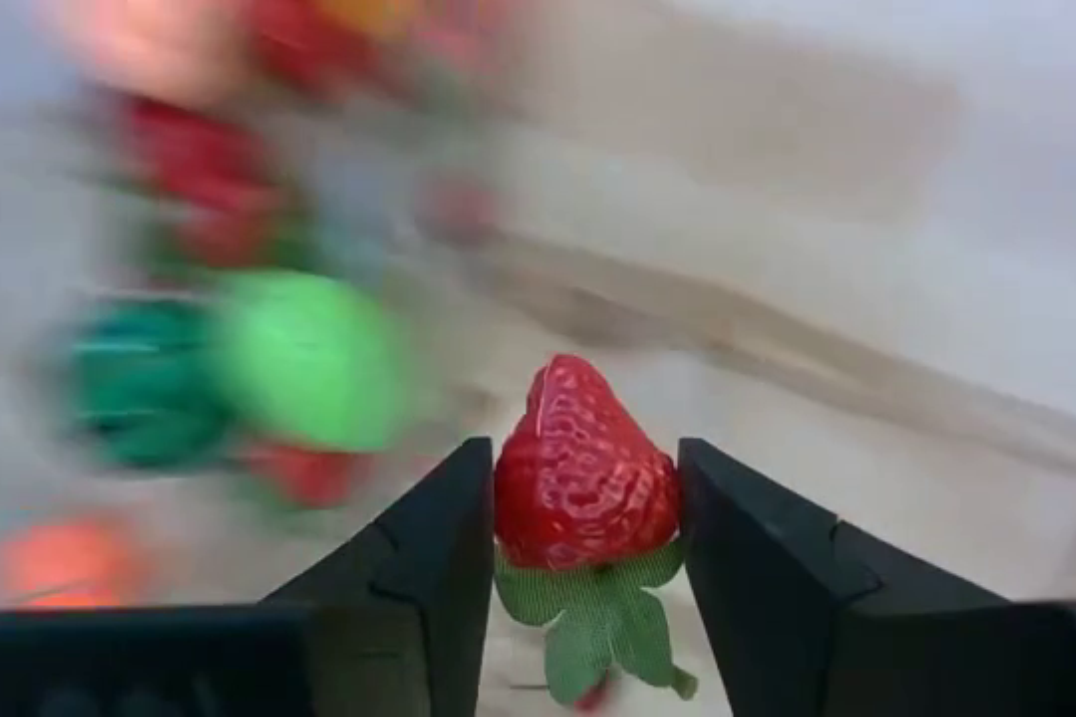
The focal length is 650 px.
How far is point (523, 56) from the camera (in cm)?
20.2
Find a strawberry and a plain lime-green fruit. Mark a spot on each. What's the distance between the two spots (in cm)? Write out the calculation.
Strawberry: at (584, 475), depth ≈ 9.6 cm
Plain lime-green fruit: at (309, 341), depth ≈ 18.9 cm
Offset across the image ≈ 7.7 cm
Depth offset = 18.9 − 9.6 = 9.3 cm
Total distance = √(offset across the image² + depth offset²) = √(7.7² + 9.3²) = 12.1 cm
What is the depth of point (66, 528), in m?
0.274
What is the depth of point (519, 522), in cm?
9.7
